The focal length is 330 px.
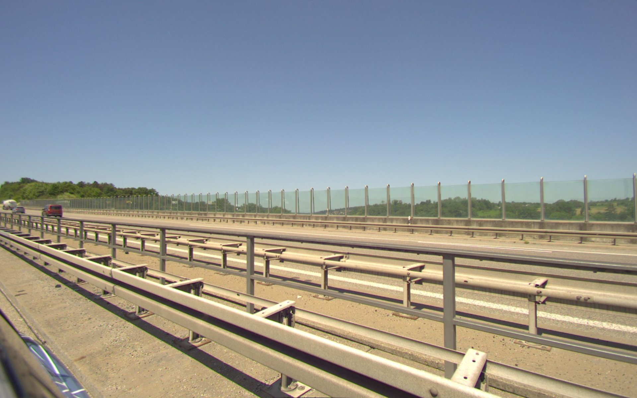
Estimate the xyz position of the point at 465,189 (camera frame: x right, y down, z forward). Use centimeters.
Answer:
(1019, -55, 2217)

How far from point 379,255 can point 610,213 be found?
14.6 metres

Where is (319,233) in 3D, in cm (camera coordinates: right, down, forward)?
(43, 265, 2511)

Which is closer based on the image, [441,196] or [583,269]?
[583,269]

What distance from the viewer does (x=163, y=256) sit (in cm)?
974

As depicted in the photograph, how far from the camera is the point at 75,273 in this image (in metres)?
6.83

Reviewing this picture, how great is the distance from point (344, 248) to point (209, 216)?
31.8 metres

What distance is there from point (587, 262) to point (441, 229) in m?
11.1

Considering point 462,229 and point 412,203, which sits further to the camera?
point 412,203

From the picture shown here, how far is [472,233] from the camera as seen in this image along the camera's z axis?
21.5 meters

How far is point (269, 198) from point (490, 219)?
21.1 meters

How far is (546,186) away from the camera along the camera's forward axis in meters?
19.1

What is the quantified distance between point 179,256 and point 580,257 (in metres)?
13.8

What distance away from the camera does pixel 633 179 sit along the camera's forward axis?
16761 mm

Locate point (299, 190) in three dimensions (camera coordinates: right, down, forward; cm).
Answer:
(-141, -68, 3243)

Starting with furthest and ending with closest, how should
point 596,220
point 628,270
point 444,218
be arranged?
point 444,218
point 596,220
point 628,270

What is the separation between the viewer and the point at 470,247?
51.5ft

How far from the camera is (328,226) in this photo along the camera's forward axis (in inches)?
1102

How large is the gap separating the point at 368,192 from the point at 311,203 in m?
6.24

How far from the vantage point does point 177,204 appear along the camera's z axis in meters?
47.8

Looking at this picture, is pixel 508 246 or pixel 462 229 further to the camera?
pixel 462 229

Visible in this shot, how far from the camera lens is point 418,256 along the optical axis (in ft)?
37.4

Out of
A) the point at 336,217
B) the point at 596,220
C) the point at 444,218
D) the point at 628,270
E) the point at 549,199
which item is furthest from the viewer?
the point at 336,217
